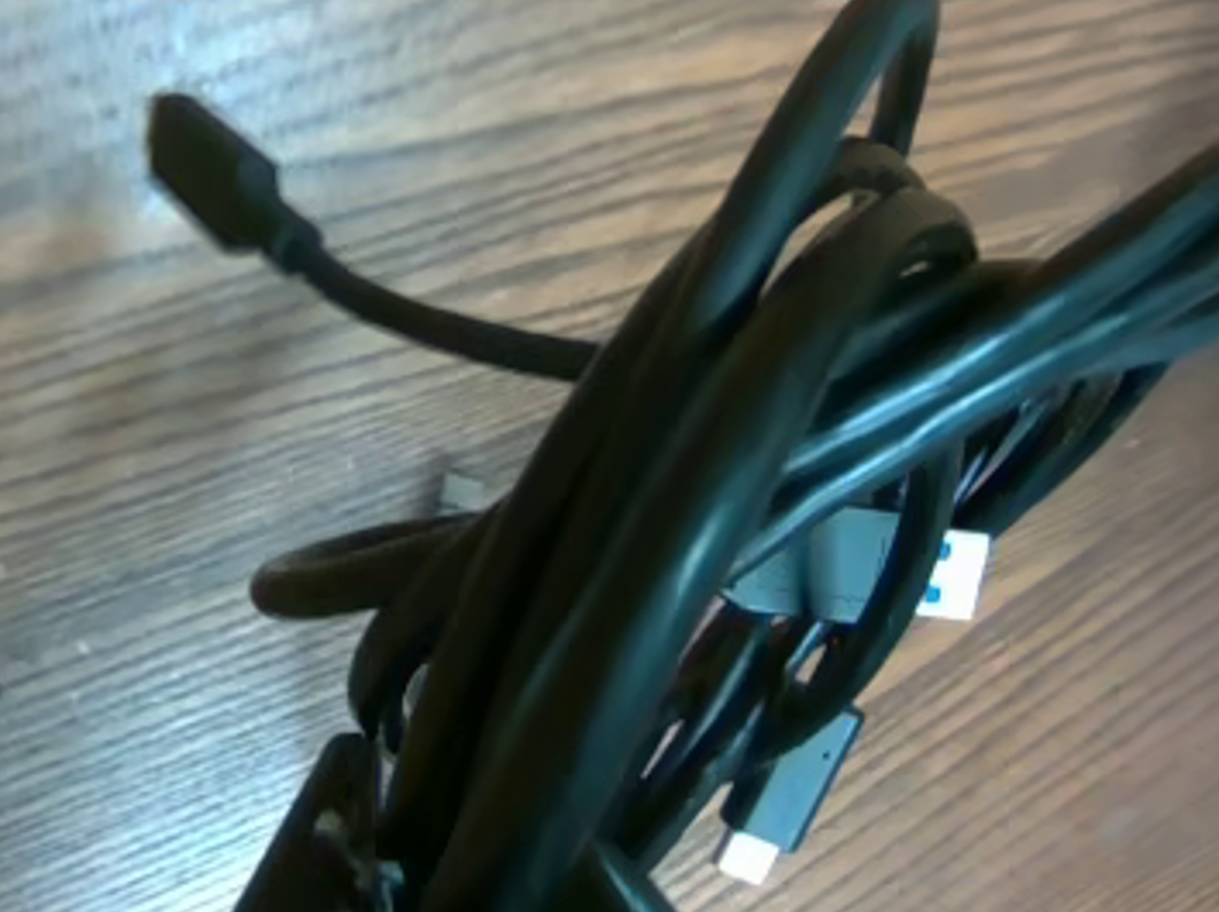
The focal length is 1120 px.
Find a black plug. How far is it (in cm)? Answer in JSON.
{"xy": [218, 177], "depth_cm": 22.1}
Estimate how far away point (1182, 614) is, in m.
0.336
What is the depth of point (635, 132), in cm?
25.0
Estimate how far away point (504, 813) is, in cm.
6.9
